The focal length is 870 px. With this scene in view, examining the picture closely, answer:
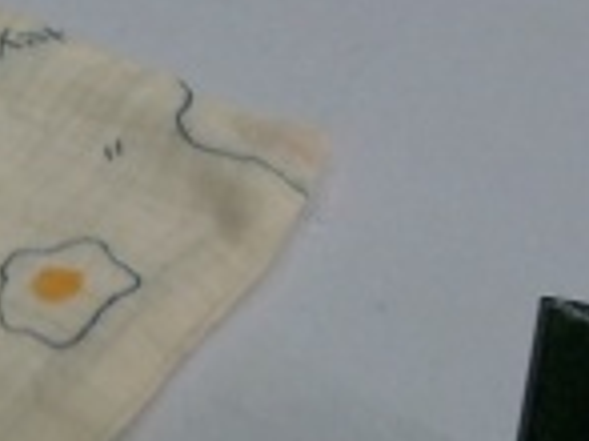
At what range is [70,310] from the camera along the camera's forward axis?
172mm

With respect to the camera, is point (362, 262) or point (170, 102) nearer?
point (362, 262)

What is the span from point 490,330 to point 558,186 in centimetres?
4.6

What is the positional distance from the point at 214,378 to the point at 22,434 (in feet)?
0.125

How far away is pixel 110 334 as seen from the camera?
0.170m

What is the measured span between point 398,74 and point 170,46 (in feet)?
0.191

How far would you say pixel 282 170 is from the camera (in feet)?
0.678

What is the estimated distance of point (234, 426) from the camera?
0.159 metres

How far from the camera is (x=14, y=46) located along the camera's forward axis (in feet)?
0.752

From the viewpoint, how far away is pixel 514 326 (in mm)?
184

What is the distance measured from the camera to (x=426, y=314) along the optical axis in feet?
0.601

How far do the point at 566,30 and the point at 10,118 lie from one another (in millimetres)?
146

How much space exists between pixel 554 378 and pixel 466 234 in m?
0.100

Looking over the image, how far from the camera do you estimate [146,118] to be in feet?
0.703

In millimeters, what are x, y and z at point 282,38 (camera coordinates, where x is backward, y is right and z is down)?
(-241, -5, -48)

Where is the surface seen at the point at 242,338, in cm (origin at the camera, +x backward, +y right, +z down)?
(-17.3, -1.1, 2.3)

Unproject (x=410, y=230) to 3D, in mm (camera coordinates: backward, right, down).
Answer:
(-198, 23, 3)

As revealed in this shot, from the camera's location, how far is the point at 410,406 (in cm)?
16.7
